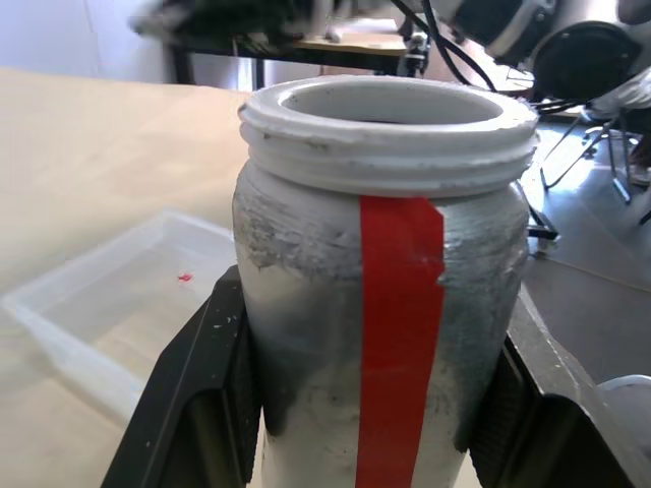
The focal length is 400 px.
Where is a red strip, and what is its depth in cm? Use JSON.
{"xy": [401, 228], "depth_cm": 5.3}
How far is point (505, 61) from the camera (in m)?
0.301
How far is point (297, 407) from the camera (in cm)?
6.6
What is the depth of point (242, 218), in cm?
6.2
